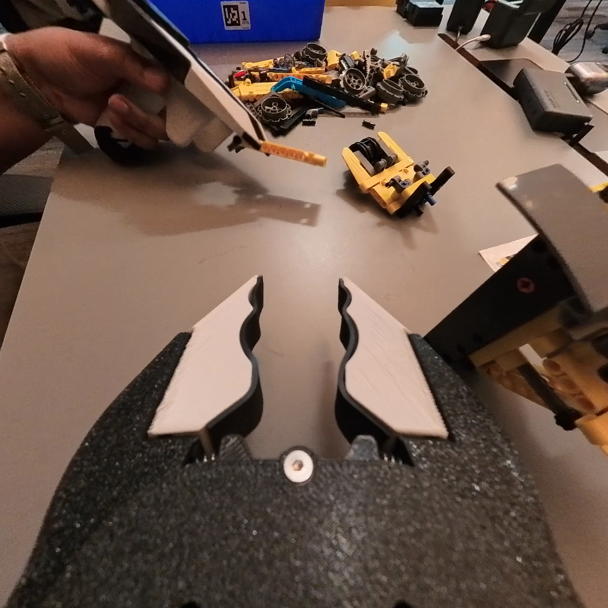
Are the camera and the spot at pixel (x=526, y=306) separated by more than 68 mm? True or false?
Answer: True.
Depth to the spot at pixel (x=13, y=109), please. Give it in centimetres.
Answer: The depth is 21.3 cm.
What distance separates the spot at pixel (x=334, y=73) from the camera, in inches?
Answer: It's about 13.4 in away.
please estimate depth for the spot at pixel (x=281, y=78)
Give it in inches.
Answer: Approximately 13.1 in.
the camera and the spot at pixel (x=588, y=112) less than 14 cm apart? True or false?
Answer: False.
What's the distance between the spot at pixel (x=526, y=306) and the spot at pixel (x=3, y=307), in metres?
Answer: Around 0.325 m, point to point.
